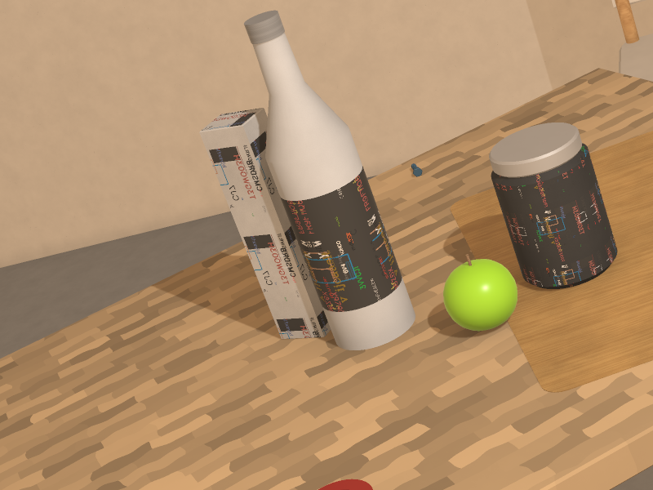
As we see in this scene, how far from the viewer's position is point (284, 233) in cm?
129.4

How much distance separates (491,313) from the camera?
3.974ft

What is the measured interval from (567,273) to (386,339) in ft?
0.549

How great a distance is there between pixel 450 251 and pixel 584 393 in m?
0.335

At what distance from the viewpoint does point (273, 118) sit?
1.224 m

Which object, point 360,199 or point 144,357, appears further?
point 144,357

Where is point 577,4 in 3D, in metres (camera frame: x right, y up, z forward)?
(0.667, 0.638, 3.886)

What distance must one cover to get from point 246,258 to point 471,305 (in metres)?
0.419

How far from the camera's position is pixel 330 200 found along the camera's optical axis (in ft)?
4.034

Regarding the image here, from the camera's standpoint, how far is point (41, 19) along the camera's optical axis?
13.777 feet

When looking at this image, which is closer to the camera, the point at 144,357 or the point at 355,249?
the point at 355,249

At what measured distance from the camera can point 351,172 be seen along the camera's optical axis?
48.60 inches

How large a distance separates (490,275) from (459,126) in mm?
2923

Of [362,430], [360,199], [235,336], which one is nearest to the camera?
[362,430]

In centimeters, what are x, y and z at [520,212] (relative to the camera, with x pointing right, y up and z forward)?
(16.4, 2.7, 123.7)

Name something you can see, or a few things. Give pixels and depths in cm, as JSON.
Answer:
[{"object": "bottle", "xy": [328, 201], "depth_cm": 123.0}, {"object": "box", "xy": [264, 222], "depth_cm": 129.9}]

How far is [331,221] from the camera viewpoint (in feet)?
4.057

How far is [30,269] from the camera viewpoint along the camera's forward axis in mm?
4495
